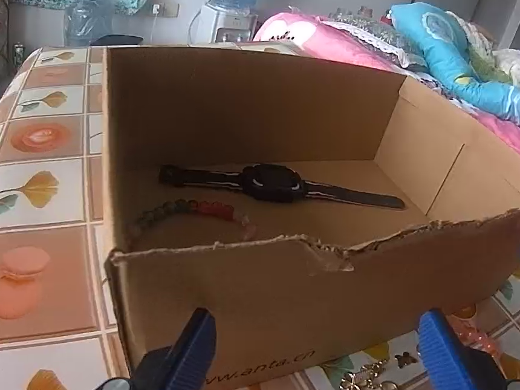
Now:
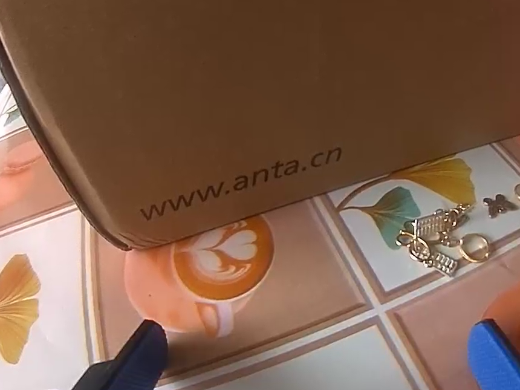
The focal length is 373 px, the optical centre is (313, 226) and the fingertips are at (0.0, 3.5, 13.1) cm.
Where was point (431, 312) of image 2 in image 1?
out of view
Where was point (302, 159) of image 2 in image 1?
[289, 358]
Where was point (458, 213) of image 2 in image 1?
[378, 366]
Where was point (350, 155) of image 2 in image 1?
[319, 352]
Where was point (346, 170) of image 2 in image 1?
[315, 359]
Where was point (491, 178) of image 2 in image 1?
[401, 340]
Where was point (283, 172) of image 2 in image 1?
[275, 365]
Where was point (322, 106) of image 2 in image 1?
[313, 324]
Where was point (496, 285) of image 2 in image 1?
out of view
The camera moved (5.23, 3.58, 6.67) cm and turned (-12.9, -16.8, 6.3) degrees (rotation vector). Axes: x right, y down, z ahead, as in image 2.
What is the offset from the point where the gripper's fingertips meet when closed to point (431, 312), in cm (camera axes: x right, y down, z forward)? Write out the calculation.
Same point in image 1: out of view, so can't triangulate
Depth ≈ 12.1 cm
Right of the camera ≈ 4.1 cm
Down from the camera ≈ 3.0 cm
Offset = (right, down, depth) - fingertips = (4.1, 3.0, 12.1) - (0.0, 3.5, 13.1) = (4.1, -0.5, -1.0) cm
Would the fingertips close on that exact spot? maybe
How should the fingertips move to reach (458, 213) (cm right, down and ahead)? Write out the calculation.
Same point in image 1: (378, 366)
Lens distortion: too large to triangulate
Depth ≈ 14.7 cm
Right of the camera ≈ 6.0 cm
Down from the camera ≈ -0.5 cm
Offset = (right, down, depth) - fingertips = (6.0, -0.5, 14.7) - (0.0, 3.5, 13.1) = (6.0, -4.0, 1.6) cm
Would the fingertips close on that exact spot? no
